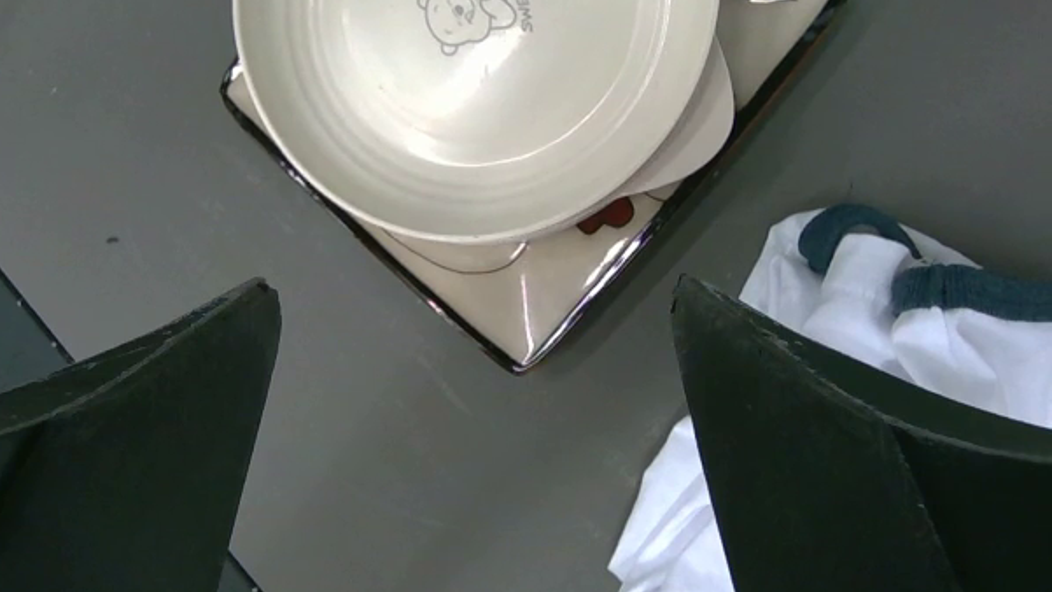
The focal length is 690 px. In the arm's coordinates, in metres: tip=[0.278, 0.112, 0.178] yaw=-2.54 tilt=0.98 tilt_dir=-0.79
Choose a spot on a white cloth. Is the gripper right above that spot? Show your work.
White cloth: at (984, 361)
Spot straight below the gripper: (567, 279)
Offset right in the image ≈ 0.137 m
Offset up in the image ≈ -0.023 m
Image right, in the arm's axes = (cos(yaw), sin(yaw)) = (cos(-2.54), sin(-2.54)) = (-0.824, -0.566)
Image up, in the arm's axes = (-sin(yaw), cos(yaw)) = (0.566, -0.824)
Move = offset right × image right + offset up × image up = 0.137 × (-0.824, -0.566) + (-0.023) × (0.566, -0.824) = (-0.126, -0.059) m
Target = tip + move = (0.278, 0.112) + (-0.126, -0.059) = (0.152, 0.053) m
Length of the move = √((-0.126)² + (-0.059)²) = 0.139 m
Lined up (within 0.02 m)? 0.139 ≥ 0.02, so no
